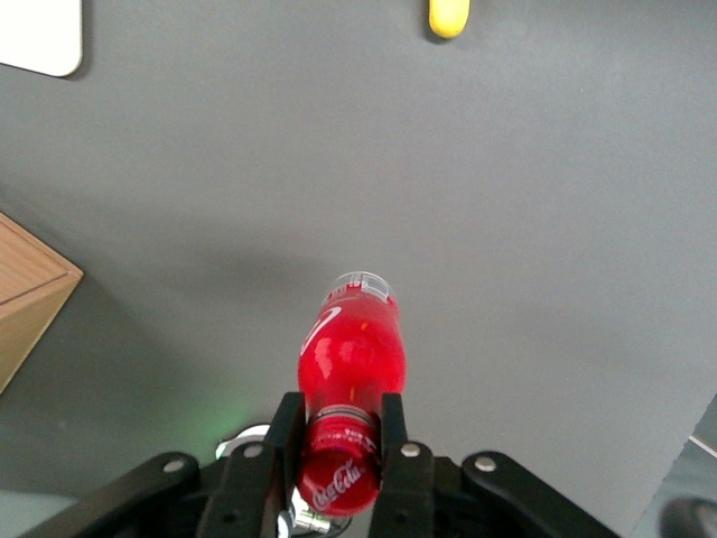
In camera coordinates, the point at 630,48 has a depth of 51.6 cm.
Relative to the camera, the point at 595,149 sits at a depth of 55.7 cm.
The point at 33,150 appears at a camera distance of 56.9 cm.
In camera coordinates, the point at 491,128 has a depth of 55.0 cm.
The point at 122,382 has a depth from the camera of 69.3 cm.
Checking the point at 31,450 against the point at 509,213, the one with less depth is the point at 509,213.
